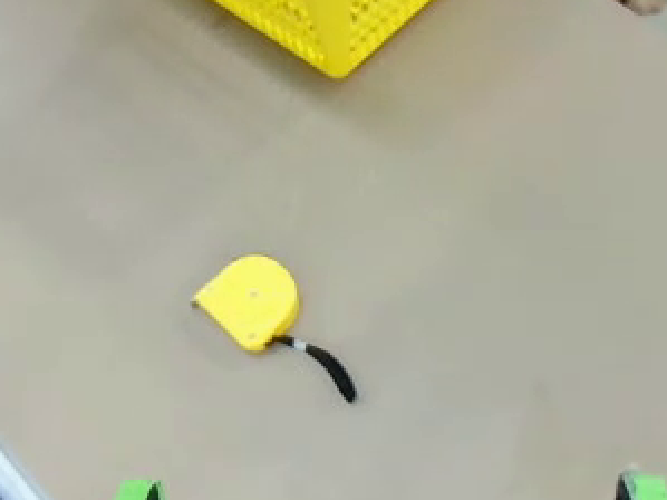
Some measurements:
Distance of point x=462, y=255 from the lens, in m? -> 0.561
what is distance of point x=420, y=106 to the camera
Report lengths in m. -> 0.618
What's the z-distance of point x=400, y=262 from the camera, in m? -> 0.563
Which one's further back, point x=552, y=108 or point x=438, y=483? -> point x=552, y=108
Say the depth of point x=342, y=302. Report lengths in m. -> 0.555
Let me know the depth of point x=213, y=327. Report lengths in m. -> 0.557
